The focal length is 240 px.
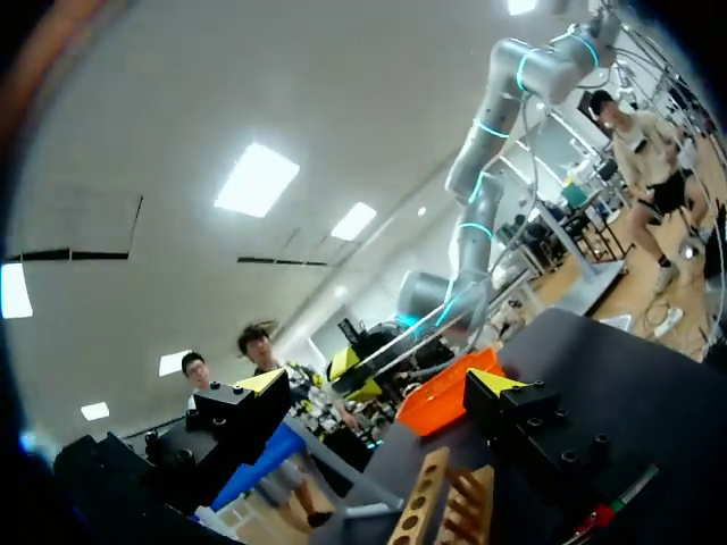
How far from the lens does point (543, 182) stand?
4.296m

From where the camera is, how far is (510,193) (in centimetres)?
466.5

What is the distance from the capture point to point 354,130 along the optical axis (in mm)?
1964

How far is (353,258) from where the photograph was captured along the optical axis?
4.282 m

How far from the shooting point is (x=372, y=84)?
156.0 cm

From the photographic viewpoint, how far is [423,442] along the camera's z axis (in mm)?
500

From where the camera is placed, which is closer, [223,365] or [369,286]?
[223,365]

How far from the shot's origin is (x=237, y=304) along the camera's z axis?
297.0 centimetres

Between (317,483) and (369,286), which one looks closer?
(317,483)

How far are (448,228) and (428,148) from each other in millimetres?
2468

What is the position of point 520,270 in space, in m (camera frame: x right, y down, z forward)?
(1.148, -0.103, 1.656)

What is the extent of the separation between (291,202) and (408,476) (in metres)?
2.419

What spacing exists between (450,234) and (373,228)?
2.056 metres

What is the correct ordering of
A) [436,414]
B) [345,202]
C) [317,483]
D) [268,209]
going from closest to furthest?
[317,483], [436,414], [268,209], [345,202]

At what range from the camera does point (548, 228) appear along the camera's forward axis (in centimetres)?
356.9

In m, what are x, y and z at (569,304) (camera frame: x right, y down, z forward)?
(1.900, 0.206, 1.790)

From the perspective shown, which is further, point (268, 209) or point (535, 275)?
point (535, 275)

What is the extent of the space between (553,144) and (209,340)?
26.595ft

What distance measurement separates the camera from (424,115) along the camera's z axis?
7.542 feet

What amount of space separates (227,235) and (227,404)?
7.805ft

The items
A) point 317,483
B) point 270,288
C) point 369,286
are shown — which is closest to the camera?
point 317,483

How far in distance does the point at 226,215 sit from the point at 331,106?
128.5 centimetres

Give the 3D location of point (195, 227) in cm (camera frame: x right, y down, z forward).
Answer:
(-151.5, -47.6, 159.2)
